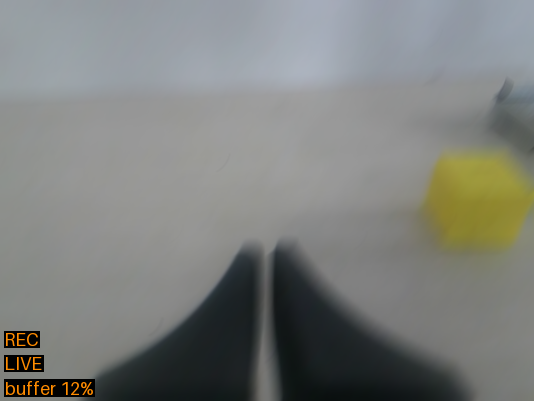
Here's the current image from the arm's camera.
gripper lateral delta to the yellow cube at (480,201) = right by 177 mm
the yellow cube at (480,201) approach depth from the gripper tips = 216 mm
